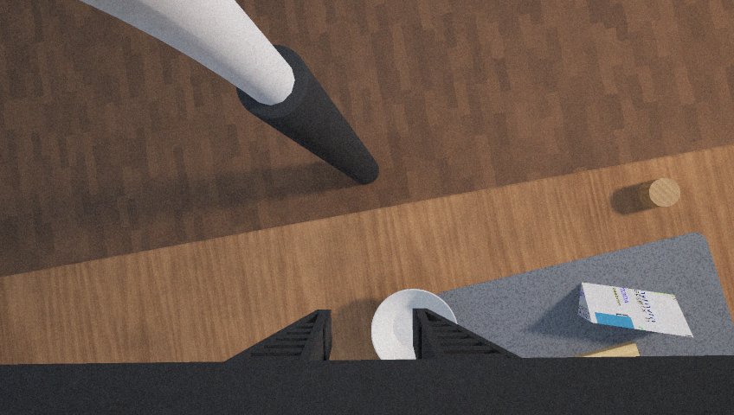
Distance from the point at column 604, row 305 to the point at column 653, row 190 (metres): 0.13 metres
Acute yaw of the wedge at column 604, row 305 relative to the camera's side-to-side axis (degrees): 7 degrees
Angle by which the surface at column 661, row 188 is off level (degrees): 0 degrees
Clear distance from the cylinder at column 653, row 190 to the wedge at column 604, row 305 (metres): 0.09 metres
